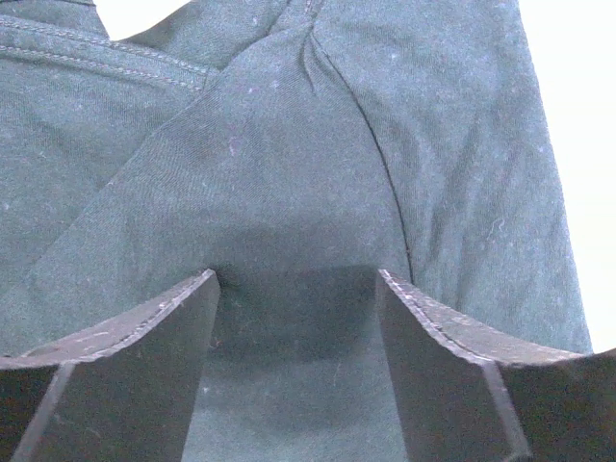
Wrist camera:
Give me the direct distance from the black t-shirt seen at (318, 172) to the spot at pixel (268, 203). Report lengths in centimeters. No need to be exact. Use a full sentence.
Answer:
The spot at pixel (268, 203) lies at a distance from the black t-shirt seen at (318, 172) of about 2 cm.
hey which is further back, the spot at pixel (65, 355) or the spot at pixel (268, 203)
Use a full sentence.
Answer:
Depth comparison of the spot at pixel (65, 355) and the spot at pixel (268, 203): the farther is the spot at pixel (268, 203).
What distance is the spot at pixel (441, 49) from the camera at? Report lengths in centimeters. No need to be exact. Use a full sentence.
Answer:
The distance from the camera to the spot at pixel (441, 49) is 14 cm.
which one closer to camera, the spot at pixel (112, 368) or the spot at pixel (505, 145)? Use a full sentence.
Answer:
Depth-wise, of the spot at pixel (112, 368) and the spot at pixel (505, 145), the nearer is the spot at pixel (112, 368).
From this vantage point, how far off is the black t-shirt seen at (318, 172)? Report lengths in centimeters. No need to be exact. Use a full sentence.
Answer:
The scene depth at the black t-shirt seen at (318, 172) is 14 cm.
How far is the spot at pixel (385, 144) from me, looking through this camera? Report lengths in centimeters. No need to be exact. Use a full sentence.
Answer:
The spot at pixel (385, 144) appears at a camera distance of 15 cm.
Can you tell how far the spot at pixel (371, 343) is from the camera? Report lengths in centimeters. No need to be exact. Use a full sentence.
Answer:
Looking through the camera, the spot at pixel (371, 343) is about 16 cm away.
